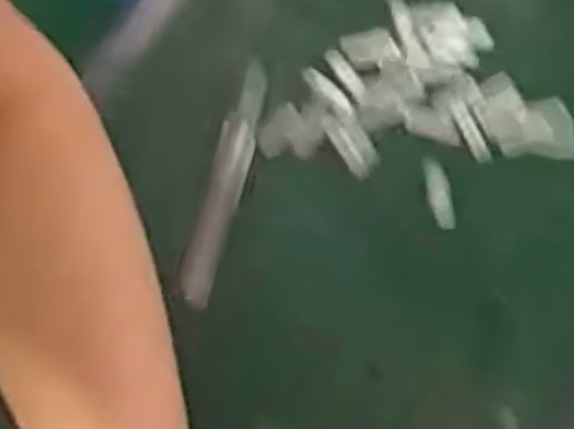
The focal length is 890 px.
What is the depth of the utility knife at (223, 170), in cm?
41.7
